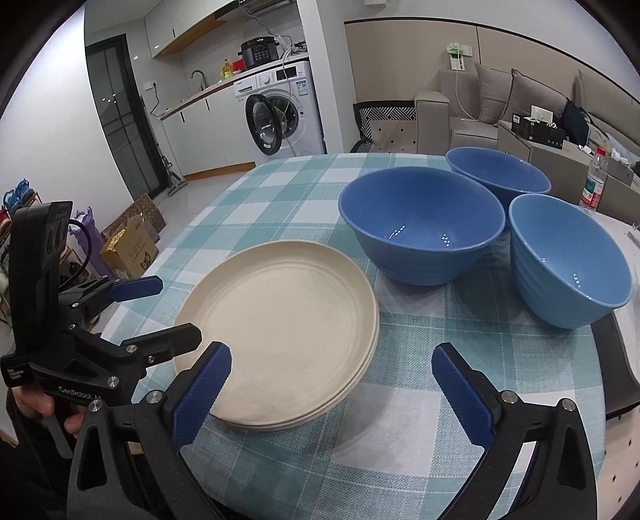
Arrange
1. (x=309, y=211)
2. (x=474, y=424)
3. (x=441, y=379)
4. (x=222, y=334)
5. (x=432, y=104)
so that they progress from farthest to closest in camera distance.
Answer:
(x=432, y=104)
(x=309, y=211)
(x=222, y=334)
(x=441, y=379)
(x=474, y=424)

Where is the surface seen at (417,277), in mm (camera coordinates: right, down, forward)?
(76, 0, 209)

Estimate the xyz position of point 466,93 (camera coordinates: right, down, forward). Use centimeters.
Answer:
(97.0, -132.2, 119.0)

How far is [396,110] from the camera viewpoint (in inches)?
63.70

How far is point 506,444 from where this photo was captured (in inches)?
1.69

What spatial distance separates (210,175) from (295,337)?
2571mm

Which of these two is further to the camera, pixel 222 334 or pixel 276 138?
pixel 276 138

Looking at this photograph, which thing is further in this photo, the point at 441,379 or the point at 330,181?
the point at 330,181

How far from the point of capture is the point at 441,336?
20.8 centimetres

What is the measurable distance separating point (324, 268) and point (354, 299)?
0.177ft

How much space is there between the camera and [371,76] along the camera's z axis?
4.819 feet

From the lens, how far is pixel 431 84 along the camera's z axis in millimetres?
1348

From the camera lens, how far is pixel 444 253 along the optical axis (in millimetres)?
165

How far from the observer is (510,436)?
4.5cm

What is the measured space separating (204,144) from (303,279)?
7.891 feet

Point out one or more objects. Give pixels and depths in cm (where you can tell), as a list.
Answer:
- plastic bottle (594, 179)
- washing machine (280, 112): 133.5 cm

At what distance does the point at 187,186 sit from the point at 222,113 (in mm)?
968

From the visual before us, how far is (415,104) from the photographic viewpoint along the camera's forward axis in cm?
98.5
